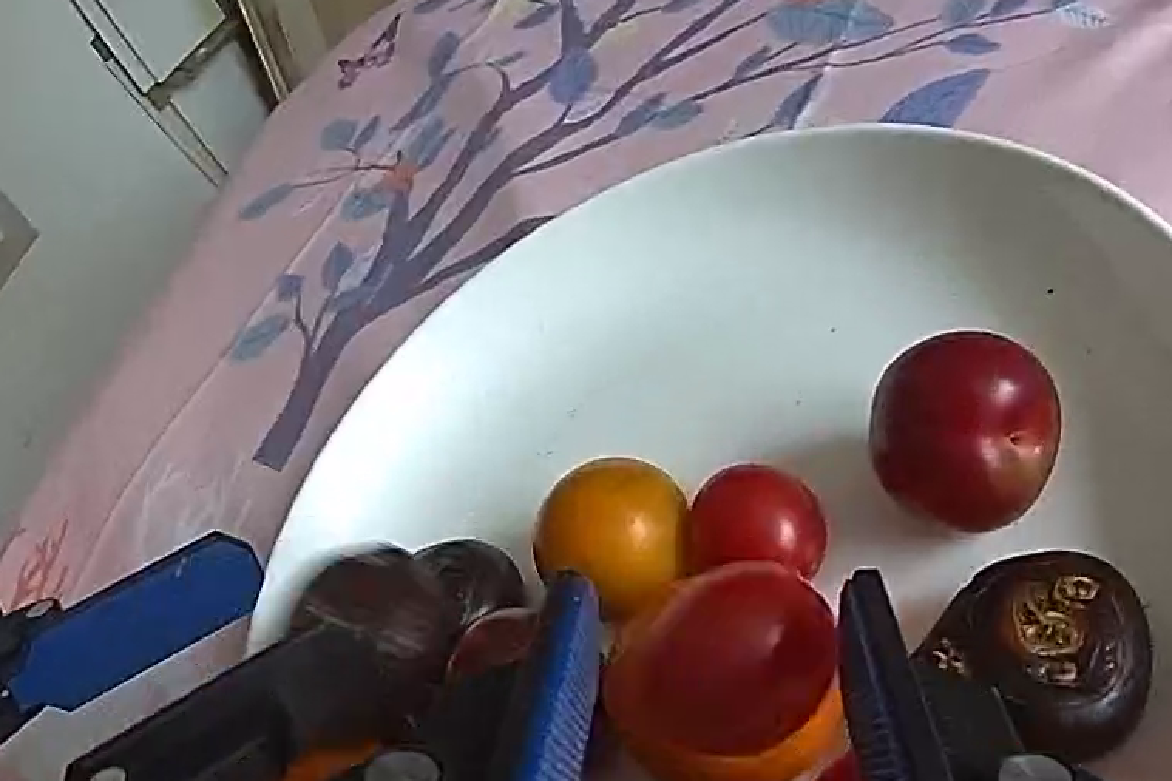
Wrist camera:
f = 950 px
If you read the image row by row starting at the bottom edge, which of the dark brown fruit at 1049,649 or the dark red plum comes up first?

the dark brown fruit

Would the test x > width / 2 evaluate to true for the dark red plum?

yes

